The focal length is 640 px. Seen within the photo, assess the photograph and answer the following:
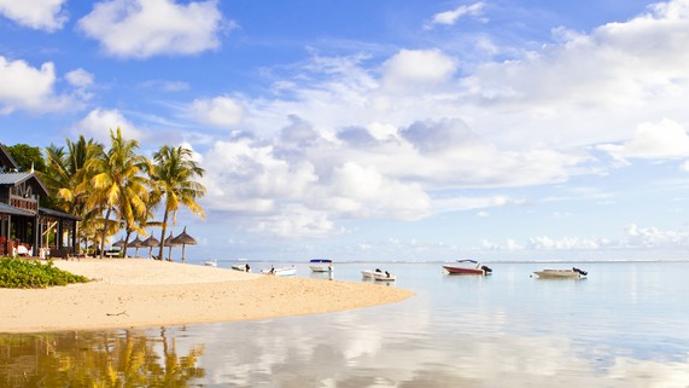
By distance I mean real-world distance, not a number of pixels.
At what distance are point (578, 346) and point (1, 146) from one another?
143 ft

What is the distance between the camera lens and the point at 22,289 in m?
26.9

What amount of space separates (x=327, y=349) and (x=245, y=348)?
1951 mm

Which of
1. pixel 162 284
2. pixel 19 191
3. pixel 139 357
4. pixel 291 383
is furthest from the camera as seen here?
pixel 19 191

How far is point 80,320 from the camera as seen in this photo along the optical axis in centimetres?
2011

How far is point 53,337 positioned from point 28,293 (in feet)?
35.6

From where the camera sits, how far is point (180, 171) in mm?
60215

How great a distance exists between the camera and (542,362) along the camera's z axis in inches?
574

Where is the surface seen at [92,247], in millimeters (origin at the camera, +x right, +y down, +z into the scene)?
(-30177, 6356, 76384)

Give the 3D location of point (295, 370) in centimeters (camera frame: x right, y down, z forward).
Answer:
(-96, 343, 1245)

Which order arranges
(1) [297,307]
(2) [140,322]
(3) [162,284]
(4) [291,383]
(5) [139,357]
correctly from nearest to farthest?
(4) [291,383], (5) [139,357], (2) [140,322], (1) [297,307], (3) [162,284]

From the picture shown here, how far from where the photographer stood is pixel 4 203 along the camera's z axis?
4235cm

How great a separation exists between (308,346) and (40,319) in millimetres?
9634

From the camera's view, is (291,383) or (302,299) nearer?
(291,383)

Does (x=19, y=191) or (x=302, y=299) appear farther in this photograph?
(x=19, y=191)

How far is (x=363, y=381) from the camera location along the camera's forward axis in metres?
11.5

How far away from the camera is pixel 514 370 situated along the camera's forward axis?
43.1 ft

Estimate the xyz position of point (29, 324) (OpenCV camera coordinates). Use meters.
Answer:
(-9.40, 3.89, 19.00)

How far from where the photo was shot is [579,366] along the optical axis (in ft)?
46.1

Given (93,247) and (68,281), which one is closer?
(68,281)

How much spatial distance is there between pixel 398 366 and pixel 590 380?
3.72 meters

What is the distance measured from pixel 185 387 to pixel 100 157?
49549mm

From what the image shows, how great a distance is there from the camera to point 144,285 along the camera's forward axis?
33450mm
